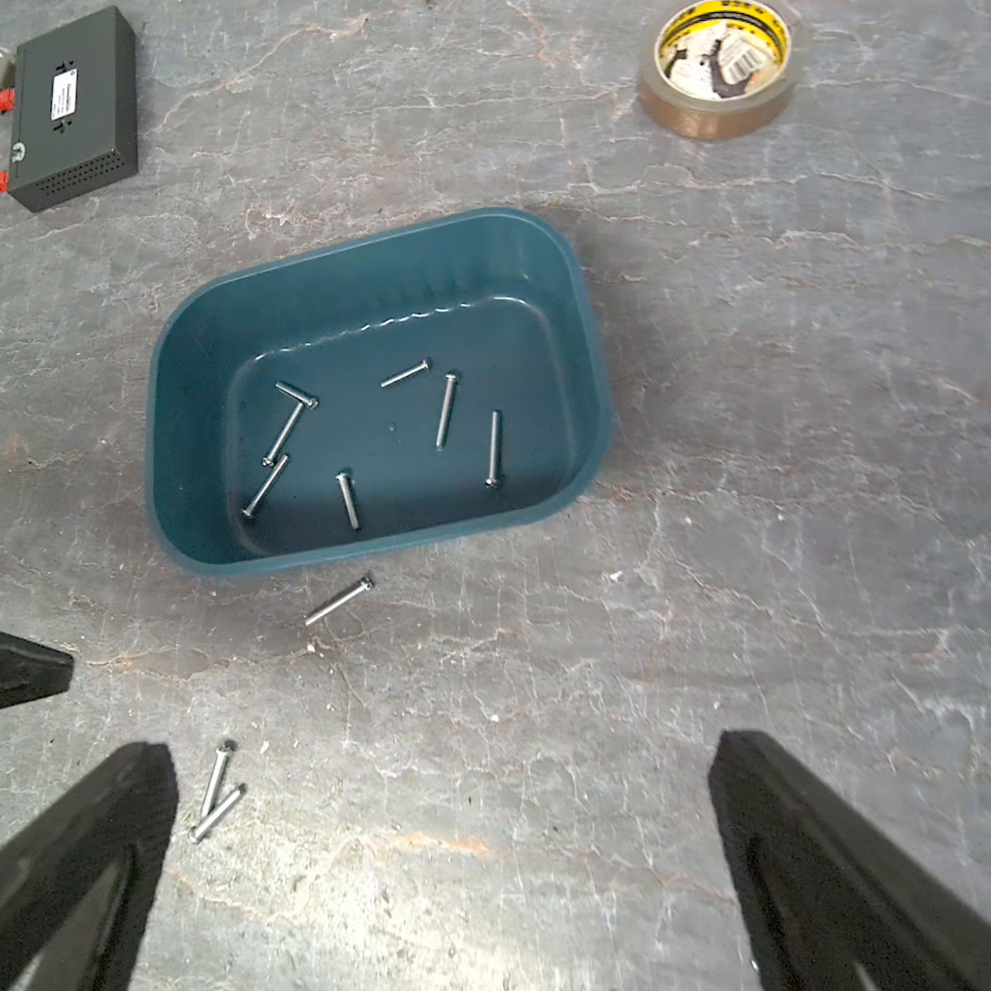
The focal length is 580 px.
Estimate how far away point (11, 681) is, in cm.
21.5
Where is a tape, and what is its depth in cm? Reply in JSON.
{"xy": [724, 52], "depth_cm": 37.2}
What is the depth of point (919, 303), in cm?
32.1
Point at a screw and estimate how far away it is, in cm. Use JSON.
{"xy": [451, 377], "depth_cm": 35.9}
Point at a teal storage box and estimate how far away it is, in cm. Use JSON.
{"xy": [463, 291], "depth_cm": 36.5}
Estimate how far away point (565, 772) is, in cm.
29.1
